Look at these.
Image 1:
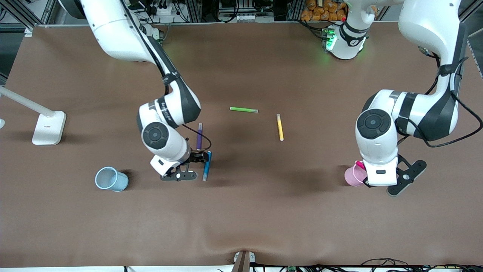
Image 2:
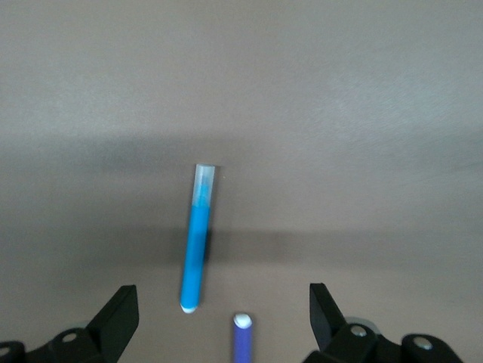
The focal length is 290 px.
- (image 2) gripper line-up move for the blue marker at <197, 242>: 0.027 m left, then 0.001 m up.
